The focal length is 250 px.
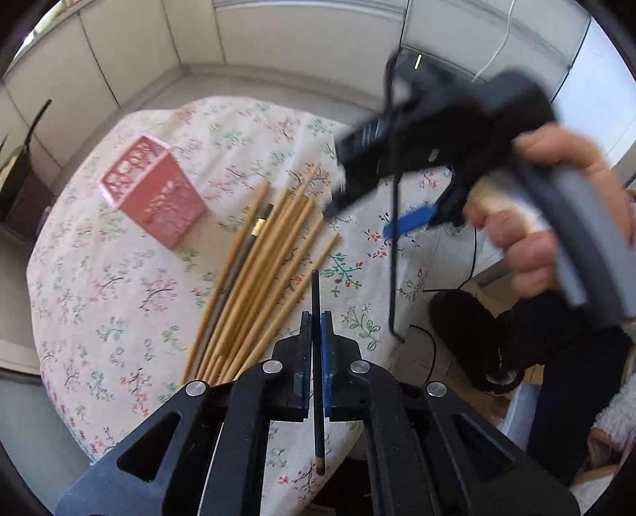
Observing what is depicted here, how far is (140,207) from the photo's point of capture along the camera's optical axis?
17.6 centimetres

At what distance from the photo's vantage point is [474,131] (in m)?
0.094

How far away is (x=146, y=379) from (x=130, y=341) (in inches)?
1.86

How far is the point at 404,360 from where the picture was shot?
471mm

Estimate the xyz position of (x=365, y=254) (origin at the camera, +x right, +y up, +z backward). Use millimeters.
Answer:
(48, 5, -247)

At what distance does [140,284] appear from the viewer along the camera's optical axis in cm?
22.9

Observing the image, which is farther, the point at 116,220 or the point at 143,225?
the point at 116,220

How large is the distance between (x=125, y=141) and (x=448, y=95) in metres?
0.515

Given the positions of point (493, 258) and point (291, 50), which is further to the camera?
point (291, 50)

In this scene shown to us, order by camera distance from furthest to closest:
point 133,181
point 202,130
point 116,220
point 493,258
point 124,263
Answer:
1. point 493,258
2. point 202,130
3. point 116,220
4. point 124,263
5. point 133,181

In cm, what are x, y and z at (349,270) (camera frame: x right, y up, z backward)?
(3.1, -1.1, -24.0)

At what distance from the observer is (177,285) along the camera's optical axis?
9.12 inches

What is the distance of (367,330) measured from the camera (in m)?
0.218

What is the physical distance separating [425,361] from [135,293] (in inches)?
21.18

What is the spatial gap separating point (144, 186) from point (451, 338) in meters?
0.552

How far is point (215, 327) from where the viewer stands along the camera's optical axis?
0.708ft

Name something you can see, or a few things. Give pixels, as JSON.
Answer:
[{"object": "gold band", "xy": [254, 233]}]

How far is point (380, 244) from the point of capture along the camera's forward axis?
25.2 cm
